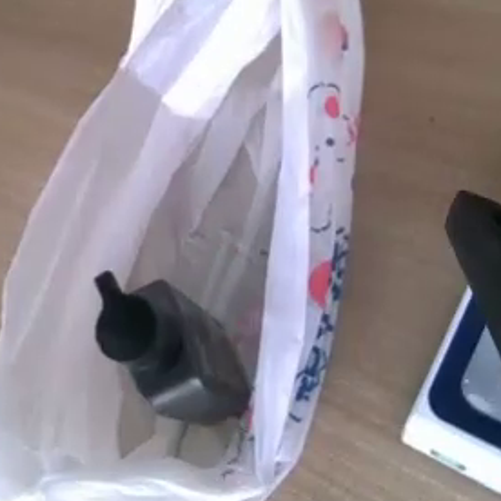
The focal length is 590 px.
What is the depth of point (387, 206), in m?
0.38
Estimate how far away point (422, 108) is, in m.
0.39
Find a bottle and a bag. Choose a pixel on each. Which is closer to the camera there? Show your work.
Bottle: at (173, 349), depth: about 27.7 cm
Bag: at (186, 158), depth: about 42.6 cm
Compare the depths: 27.7 < 42.6
Answer: bottle
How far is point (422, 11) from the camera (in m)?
0.42
